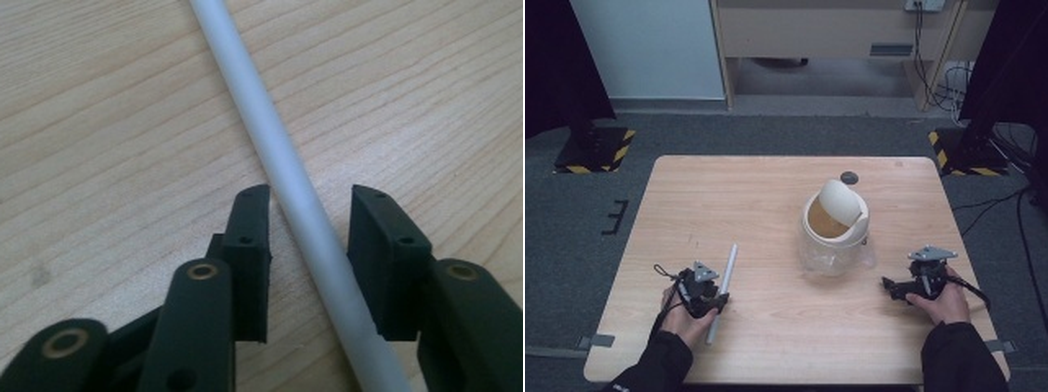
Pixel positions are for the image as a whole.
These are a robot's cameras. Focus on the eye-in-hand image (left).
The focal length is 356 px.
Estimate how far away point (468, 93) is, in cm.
13.5
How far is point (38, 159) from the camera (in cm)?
12.2
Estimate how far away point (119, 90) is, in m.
0.132
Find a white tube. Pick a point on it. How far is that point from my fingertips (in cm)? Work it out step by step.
Where the fingertips would meet: pixel (303, 219), depth ≈ 11.4 cm
White tube: pixel (286, 175), depth ≈ 11.5 cm
Ahead = object depth − fingertip depth = 11.5 − 11.4 = 0.1 cm
Right of the fingertips ≈ -0.5 cm
Down from the fingertips ≈ -1.4 cm
Distance = √(ahead² + right² + down²) = √(0.1² + (-0.5)² + (-1.4)²) = 1.5 cm
